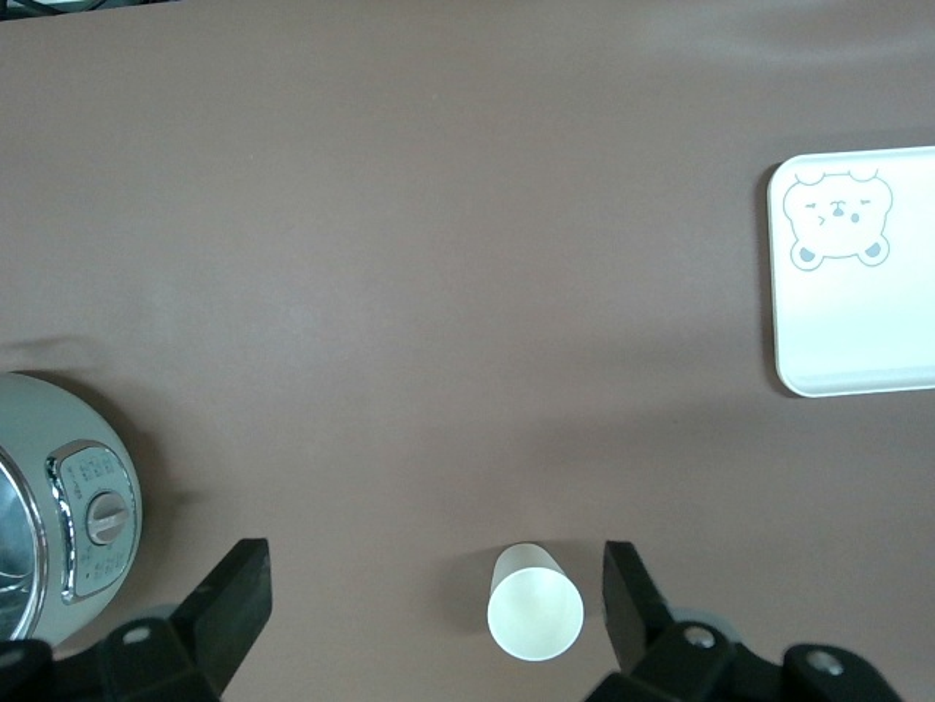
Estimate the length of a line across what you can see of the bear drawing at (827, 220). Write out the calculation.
Real size ≈ 9.0 cm
Edge pixels: (790, 223), (885, 216)
Size in the image = √((885 - 790)² + (223 - 216)²) = 95 px
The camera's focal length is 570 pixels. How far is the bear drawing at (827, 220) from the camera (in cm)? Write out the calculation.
Distance from the camera = focal length × real size / size in the image = 570 × 9.0 / 95 = 54.0 cm
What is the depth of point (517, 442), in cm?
52.9
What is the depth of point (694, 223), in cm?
52.3
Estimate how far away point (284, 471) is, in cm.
52.8
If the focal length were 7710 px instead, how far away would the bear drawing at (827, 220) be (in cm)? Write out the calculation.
Distance from the camera = focal length × real size / size in the image = 7710 × 9.0 / 95 = 730.4 cm
